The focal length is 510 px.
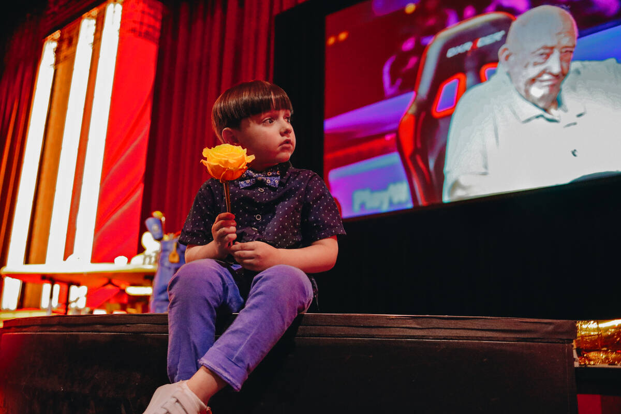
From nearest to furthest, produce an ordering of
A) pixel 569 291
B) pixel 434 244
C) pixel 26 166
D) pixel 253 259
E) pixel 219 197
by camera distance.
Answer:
pixel 253 259, pixel 219 197, pixel 569 291, pixel 434 244, pixel 26 166

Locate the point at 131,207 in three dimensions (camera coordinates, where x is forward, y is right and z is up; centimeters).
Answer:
(390, -136, -1)

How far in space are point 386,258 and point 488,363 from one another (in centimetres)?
176

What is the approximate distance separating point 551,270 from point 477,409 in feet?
4.81

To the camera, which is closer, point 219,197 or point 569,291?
point 219,197

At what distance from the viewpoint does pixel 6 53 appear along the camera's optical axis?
5.29 meters

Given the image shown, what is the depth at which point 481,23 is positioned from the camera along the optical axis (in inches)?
94.0

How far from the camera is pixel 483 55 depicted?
2346mm

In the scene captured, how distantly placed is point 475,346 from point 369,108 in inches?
81.5

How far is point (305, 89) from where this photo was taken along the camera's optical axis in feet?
10.3

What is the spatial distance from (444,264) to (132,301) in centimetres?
240

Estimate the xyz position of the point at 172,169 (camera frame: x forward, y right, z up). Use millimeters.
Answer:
(3770, -1011, 275)

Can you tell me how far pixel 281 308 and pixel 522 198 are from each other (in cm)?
156

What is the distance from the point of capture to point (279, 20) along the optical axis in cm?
331

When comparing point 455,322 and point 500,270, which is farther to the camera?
point 500,270

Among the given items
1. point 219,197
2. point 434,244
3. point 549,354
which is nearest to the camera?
point 549,354

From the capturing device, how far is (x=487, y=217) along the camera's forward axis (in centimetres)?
229

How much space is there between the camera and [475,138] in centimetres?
229

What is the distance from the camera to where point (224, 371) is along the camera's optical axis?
86 centimetres

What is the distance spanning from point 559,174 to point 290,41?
1.89 metres

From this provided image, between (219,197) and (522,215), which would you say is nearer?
(219,197)

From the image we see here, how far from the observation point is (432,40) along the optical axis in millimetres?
2557

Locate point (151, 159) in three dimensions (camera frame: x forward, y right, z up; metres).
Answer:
(3.92, -1.21, 0.36)
